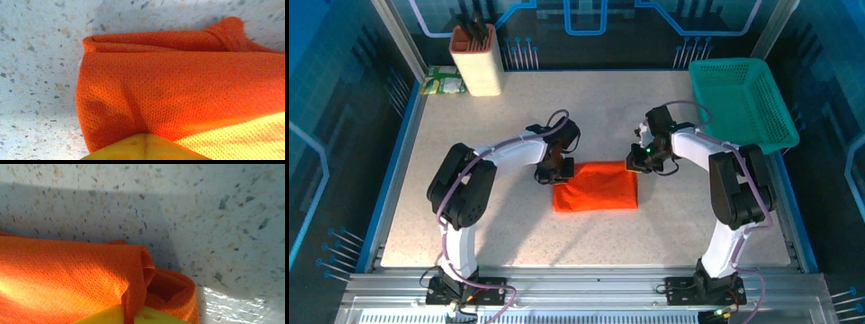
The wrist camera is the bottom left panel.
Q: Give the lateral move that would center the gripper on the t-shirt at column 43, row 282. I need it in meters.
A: left 0.041 meters
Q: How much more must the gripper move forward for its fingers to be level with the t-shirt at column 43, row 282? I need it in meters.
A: 0.019 meters
